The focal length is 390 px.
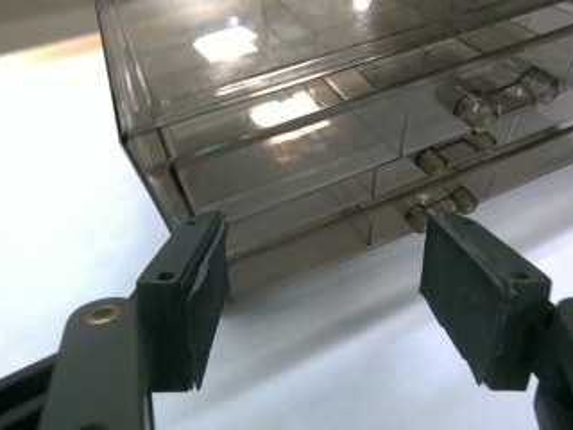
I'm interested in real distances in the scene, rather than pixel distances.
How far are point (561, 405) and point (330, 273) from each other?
0.428ft

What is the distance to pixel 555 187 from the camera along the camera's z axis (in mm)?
213

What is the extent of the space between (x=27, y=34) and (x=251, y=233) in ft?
4.899

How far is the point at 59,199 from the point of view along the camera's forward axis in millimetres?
238

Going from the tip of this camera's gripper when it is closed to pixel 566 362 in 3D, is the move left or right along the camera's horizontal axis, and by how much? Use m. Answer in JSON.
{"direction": "right", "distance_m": 0.034}

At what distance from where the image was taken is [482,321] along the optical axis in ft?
0.251

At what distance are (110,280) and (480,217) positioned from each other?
7.72 inches

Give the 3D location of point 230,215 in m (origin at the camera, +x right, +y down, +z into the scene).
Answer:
(-0.020, 0.000, 0.141)

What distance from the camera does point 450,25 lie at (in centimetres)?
12.6

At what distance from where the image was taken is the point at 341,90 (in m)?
0.123

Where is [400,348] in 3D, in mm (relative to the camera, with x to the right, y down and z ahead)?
(49, 57, 166)

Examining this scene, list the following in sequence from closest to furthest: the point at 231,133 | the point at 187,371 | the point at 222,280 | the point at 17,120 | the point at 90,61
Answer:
the point at 187,371 → the point at 222,280 → the point at 231,133 → the point at 17,120 → the point at 90,61

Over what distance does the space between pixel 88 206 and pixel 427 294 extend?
0.203m

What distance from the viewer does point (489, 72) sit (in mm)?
140

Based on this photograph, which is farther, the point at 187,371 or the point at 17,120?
the point at 17,120

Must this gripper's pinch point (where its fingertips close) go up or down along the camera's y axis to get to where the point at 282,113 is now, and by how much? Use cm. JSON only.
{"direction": "up", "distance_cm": 3.9}

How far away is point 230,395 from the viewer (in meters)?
0.160

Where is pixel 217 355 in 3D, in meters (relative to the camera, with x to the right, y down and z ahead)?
(-0.030, 0.062, 0.171)

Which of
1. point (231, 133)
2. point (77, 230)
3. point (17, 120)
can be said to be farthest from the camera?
point (17, 120)

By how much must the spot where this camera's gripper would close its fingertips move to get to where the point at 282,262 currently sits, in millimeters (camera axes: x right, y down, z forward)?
(-12, 13, 59)

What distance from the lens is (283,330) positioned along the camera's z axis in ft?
0.575

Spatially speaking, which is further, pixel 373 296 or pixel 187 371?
pixel 373 296

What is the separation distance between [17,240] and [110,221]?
53mm

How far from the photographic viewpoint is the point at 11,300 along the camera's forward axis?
0.644 ft

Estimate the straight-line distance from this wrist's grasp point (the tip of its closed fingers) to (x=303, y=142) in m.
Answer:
0.037

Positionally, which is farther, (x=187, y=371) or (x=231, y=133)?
(x=231, y=133)

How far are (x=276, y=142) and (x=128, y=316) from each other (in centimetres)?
7.7
